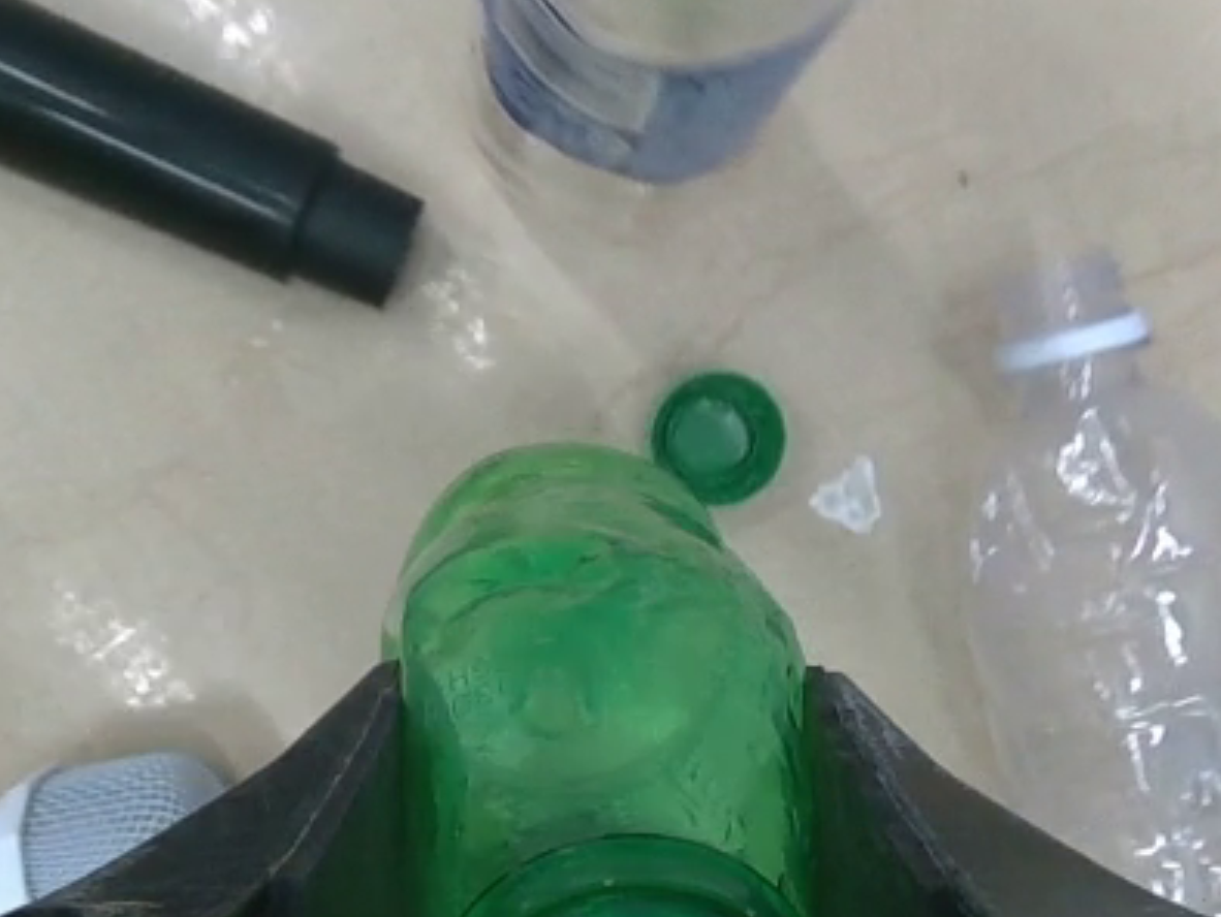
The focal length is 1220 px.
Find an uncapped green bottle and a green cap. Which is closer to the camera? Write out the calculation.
Uncapped green bottle: at (593, 624), depth ≈ 12.7 cm
Green cap: at (717, 435), depth ≈ 27.7 cm
Comparison: 12.7 < 27.7
Answer: uncapped green bottle
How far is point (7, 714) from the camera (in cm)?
27.3
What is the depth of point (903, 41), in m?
0.274
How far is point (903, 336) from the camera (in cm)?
28.2
